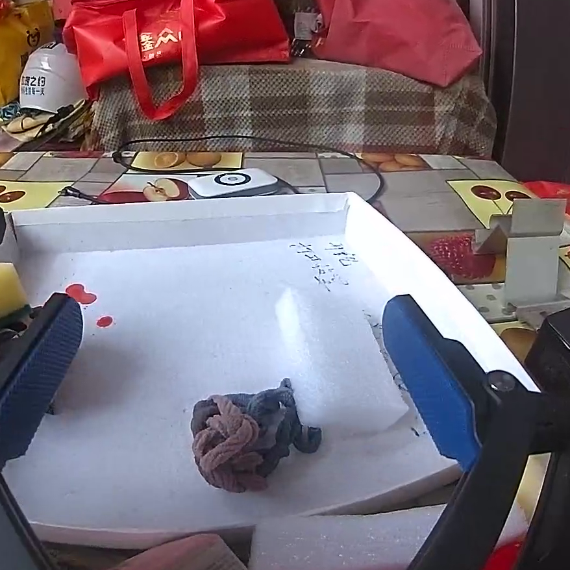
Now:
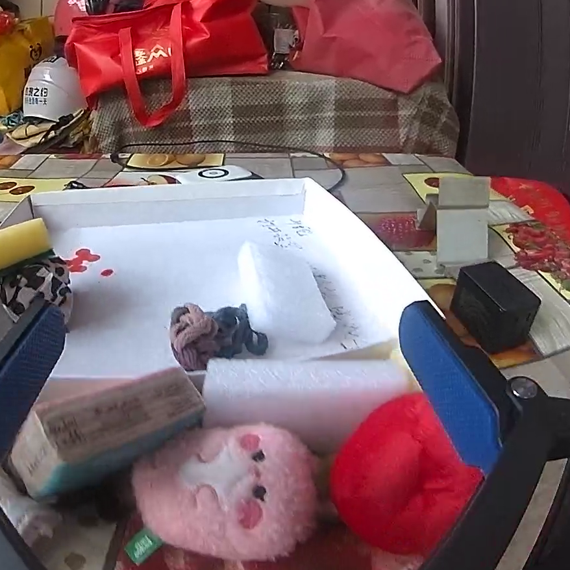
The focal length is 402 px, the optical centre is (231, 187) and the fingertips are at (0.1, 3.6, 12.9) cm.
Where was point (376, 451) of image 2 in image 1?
out of view
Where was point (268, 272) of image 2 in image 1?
[316, 331]
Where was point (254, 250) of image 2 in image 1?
[297, 301]
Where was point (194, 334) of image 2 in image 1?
[229, 451]
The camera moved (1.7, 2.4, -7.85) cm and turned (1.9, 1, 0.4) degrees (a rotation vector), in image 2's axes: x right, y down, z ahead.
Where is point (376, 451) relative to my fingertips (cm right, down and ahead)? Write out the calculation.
In image 1: out of view, so can't triangulate
Estimated depth ≈ 11.4 cm
Right of the camera ≈ 5.2 cm
Down from the camera ≈ 9.5 cm
From the fingertips = (right, down, depth) − fingertips = (5.2, 9.5, 11.4) − (0.1, 3.6, 12.9) = (5.1, 5.9, -1.5) cm
If I closed now, would that point be between the fingertips? no
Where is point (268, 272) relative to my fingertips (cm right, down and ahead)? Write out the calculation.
In image 1: (316, 331)
Lens distortion: too large to triangulate
Estimated depth ≈ 26.9 cm
Right of the camera = (x − centre x) × depth ÷ focal length = (268 − 231) × 26.9 ÷ 402 = 2.5 cm
Down from the camera = (y − centre y) × depth ÷ focal length = (272 − 187) × 26.9 ÷ 402 = 5.7 cm
From the fingertips = (right, down, depth) − fingertips = (2.5, 5.7, 26.9) − (0.1, 3.6, 12.9) = (2.4, 2.1, 14.0) cm
If I closed now, would that point be between the fingertips? no
